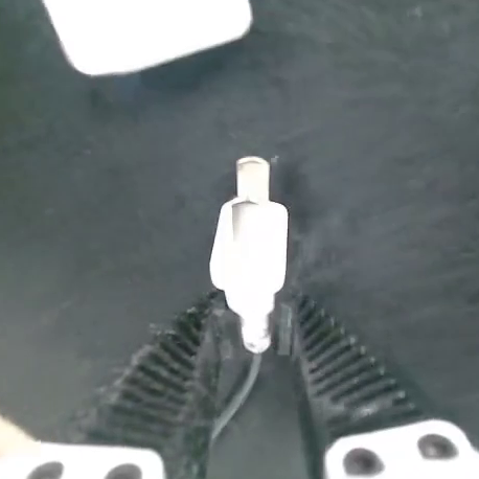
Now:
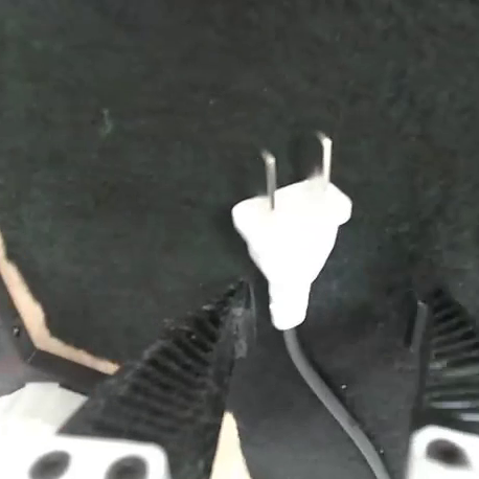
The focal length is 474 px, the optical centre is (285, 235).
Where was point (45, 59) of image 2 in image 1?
out of view
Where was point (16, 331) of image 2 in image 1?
out of view
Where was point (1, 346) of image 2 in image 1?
out of view
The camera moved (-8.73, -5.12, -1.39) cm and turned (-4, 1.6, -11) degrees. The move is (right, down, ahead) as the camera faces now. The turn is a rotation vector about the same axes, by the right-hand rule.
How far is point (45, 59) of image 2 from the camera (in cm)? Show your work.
Match in image 1: out of view, so can't triangulate
Depth ≈ 9.9 cm
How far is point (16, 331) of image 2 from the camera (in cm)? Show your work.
Match in image 1: out of view, so can't triangulate
Depth ≈ 13.8 cm
